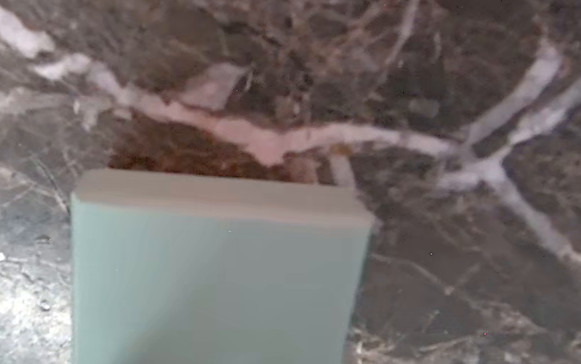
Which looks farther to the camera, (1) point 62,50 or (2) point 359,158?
(2) point 359,158

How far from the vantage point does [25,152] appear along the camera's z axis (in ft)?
0.313

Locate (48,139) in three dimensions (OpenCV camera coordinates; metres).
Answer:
(-0.053, -0.009, 0.096)

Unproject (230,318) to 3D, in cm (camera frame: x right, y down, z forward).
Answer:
(-1.1, 2.2, 8.5)

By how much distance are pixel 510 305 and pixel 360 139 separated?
0.054 metres

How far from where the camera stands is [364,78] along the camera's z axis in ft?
0.358

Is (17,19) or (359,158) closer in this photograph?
(17,19)

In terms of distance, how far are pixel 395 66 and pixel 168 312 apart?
0.217ft

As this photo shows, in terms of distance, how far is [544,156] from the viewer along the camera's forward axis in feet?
0.404

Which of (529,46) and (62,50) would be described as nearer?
(62,50)

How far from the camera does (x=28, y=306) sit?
105 mm

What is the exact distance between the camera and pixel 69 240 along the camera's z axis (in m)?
0.103

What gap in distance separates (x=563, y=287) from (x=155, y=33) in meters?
0.108

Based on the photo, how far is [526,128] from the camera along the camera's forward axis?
0.120 m

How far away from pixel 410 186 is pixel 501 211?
0.021 m

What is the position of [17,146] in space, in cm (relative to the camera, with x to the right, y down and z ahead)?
(-6.0, -0.8, 9.5)

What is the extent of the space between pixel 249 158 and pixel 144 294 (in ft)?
0.130

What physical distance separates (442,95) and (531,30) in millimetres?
19

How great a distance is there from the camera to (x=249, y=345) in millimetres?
87

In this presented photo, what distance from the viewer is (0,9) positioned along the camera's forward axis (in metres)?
0.087

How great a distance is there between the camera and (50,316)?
0.107 metres
